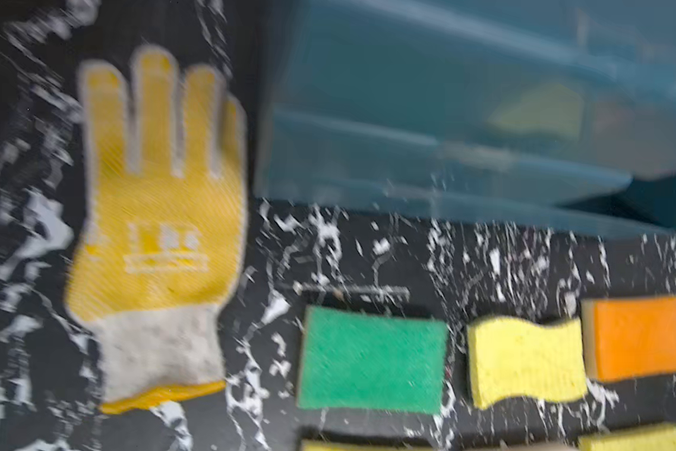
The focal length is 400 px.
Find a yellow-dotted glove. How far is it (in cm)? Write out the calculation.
Pixel: (157, 262)
Edges: (147, 407), (167, 52)
Size in the image = sqrt((167 - 147)**2 + (407 - 52)**2) = 356 px
Physical size ~ 23.7 cm
Distance from the camera = focal length * physical size / size in the image = 400 * 23.7 / 356 = 26.6 cm
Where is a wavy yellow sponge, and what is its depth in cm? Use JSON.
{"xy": [525, 359], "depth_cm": 34.4}
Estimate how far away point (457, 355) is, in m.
0.35
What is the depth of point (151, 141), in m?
0.28
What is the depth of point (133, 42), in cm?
29.2
